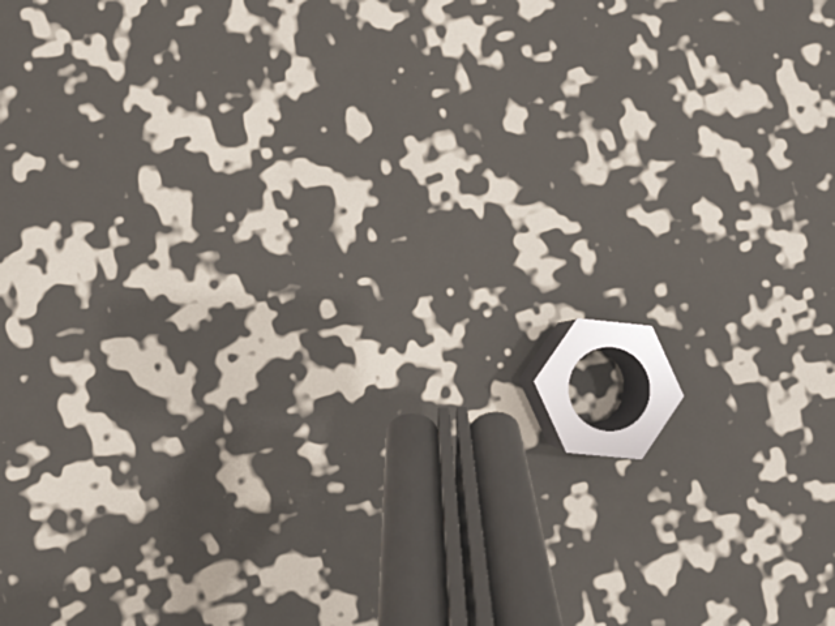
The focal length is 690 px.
Lateral offset direction of the nut relative to the TCP: left or right?
[a] right
[b] left
a
Lateral offset direction of the surface at (138, 404) relative to the TCP: left or right?
[a] right
[b] left
b
Lateral offset direction of the surface at (11, 127) relative to the TCP: left or right?
[a] left
[b] right
a
Lateral offset direction of the surface at (210, 42) relative to the TCP: left or right?
[a] right
[b] left
b
Would the nut remain out ahead of the end effector after it moves 0.9 inches forward?
[a] Yes
[b] No
a
